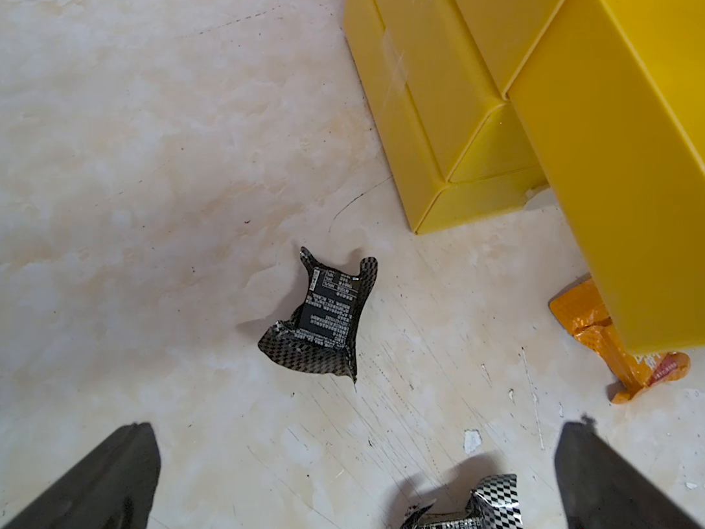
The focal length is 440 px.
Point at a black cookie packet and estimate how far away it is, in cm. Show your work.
Pixel: (309, 343)
Edges: (305, 371), (325, 266)
Apparent size = sqrt((325 - 305)^2 + (371 - 266)^2) = 107 px
True size: about 6.4 cm
Depth = focal length * true size / apparent size = 440 * 6.4 / 107 = 26.3 cm
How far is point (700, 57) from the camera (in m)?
0.216
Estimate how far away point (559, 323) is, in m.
0.315
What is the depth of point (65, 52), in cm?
35.4
